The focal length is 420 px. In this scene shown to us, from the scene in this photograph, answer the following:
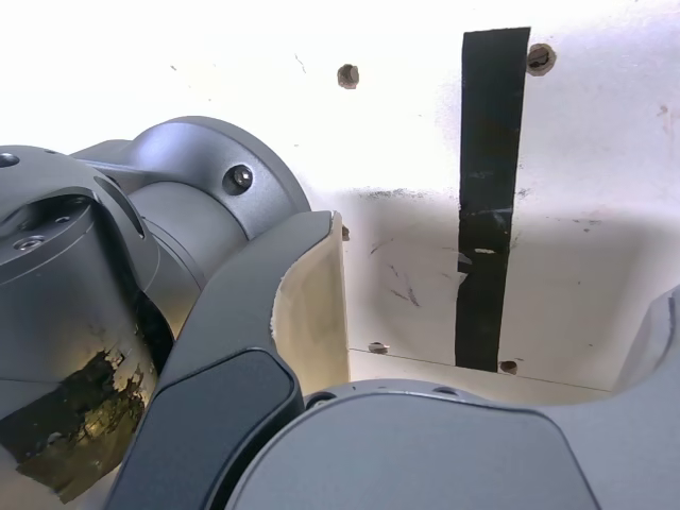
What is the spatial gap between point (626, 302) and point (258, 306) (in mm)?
154

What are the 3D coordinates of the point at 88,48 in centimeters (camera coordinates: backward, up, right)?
(-18.7, 9.4, -11.3)

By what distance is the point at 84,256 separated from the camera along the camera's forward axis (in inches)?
4.11

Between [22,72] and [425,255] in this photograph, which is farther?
[22,72]

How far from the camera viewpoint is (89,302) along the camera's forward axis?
0.355 ft

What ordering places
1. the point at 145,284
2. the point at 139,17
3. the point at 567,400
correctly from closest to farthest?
1. the point at 145,284
2. the point at 139,17
3. the point at 567,400

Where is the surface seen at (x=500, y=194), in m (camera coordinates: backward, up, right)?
(-0.159, 0.023, 0.063)

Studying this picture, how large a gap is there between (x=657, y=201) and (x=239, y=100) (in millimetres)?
163

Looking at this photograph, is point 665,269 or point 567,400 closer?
point 665,269

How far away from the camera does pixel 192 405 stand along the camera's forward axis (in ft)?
0.22

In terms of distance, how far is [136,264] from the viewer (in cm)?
12.2

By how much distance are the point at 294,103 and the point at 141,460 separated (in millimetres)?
142

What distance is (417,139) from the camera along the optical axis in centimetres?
15.9

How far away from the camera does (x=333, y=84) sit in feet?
0.52

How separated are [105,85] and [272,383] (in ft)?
0.62

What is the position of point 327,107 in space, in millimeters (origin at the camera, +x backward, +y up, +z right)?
(-164, 59, -4)

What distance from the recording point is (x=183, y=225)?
16.1 centimetres

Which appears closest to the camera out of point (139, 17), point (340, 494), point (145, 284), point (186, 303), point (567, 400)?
point (340, 494)

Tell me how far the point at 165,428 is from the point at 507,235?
144mm

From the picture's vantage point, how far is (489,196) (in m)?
0.16

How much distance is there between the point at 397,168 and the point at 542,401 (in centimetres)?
13.8

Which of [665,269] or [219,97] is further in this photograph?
[219,97]

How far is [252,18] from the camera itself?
0.16 m
